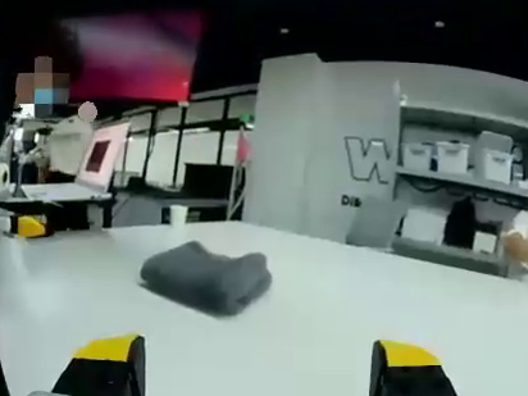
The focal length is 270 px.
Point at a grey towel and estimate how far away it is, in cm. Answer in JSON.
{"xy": [214, 283], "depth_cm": 41.4}
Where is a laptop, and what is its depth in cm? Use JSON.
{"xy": [92, 181], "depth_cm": 79.0}
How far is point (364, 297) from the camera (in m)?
0.533
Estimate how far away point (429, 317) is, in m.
0.431
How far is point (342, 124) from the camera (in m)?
2.729
